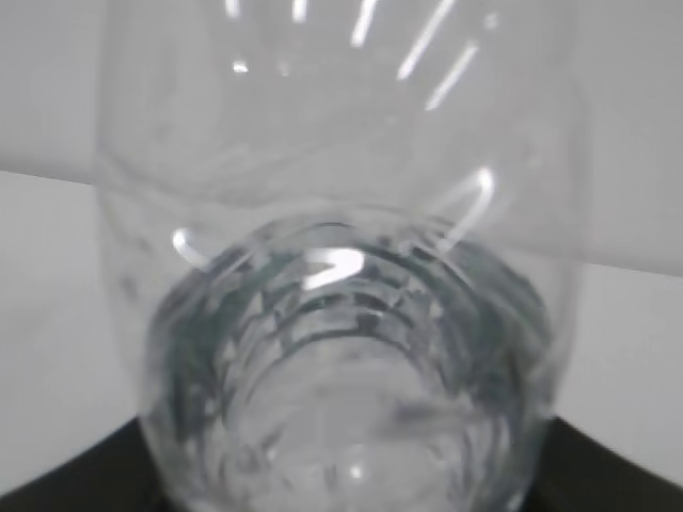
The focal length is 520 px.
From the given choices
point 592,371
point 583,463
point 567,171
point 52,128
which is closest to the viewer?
point 583,463

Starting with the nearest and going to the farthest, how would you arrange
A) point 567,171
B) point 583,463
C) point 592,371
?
1. point 583,463
2. point 592,371
3. point 567,171

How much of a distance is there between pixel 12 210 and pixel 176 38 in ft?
1.01

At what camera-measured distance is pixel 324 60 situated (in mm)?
366

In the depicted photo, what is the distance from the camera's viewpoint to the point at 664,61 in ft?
1.19

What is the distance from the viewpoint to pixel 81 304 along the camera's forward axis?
408 millimetres

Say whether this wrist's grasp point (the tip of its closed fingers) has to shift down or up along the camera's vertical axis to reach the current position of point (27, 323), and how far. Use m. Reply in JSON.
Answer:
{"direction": "down", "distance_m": 0.038}

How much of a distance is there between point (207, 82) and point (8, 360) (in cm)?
23.5

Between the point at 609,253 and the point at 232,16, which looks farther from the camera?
the point at 609,253

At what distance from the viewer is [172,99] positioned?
0.40 m

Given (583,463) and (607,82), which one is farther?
(607,82)

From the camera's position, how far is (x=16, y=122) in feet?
1.96

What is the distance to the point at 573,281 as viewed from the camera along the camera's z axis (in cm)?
42.0

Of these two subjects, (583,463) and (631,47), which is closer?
(583,463)

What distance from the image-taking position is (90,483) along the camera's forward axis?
64mm

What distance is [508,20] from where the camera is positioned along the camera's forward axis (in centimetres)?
34.6

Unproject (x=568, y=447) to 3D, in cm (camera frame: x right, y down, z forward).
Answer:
(3.1, 2.9, 7.3)

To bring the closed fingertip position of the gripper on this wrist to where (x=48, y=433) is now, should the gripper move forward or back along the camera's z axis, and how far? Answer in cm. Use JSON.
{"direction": "forward", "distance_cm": 18.0}

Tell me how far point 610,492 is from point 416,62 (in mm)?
337

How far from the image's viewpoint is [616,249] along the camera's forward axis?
1.467 ft

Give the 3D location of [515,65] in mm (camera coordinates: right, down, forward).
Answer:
(118, -118, 363)

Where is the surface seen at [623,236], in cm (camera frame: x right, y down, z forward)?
(23.2, 0.0, 43.8)

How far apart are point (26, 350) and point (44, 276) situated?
0.10 metres

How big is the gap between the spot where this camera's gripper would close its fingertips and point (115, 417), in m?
0.25

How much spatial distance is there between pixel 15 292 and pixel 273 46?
28.4 cm

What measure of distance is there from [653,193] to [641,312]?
0.308ft

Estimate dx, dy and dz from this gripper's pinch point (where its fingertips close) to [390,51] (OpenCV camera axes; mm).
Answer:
(33, -152, 239)
